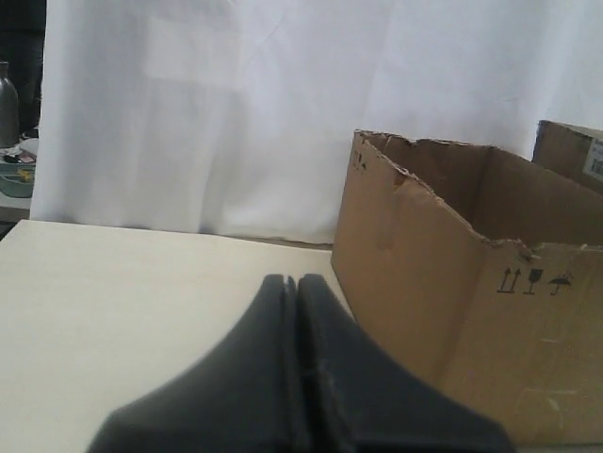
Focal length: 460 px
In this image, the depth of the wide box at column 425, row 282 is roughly 15.4in.
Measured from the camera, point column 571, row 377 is 15.2in away.
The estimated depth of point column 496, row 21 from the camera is 25.4in.
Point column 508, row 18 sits 25.4in from the camera.
